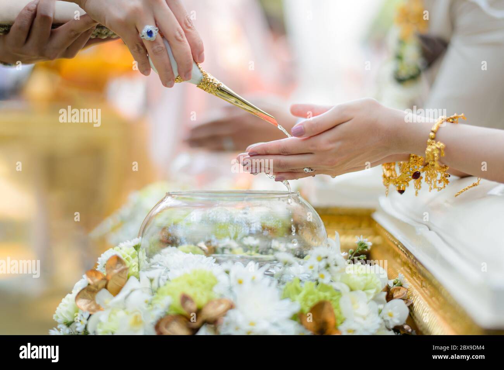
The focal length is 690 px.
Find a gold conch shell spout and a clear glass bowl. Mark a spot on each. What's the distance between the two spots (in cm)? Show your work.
Gold conch shell spout: at (229, 95), depth ≈ 72.2 cm
Clear glass bowl: at (233, 225), depth ≈ 66.2 cm
Gap in the image plane ≈ 13.2 cm
Depth gap = 72.2 − 66.2 = 6.0 cm
Straight-line distance = √(gap in the image plane² + depth gap²) = √(13.2² + 6.0²) = 14.5 cm
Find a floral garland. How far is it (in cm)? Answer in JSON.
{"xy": [236, 294], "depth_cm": 58.5}
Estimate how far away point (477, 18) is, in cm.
88.7
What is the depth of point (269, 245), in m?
0.662
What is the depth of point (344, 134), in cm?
70.7
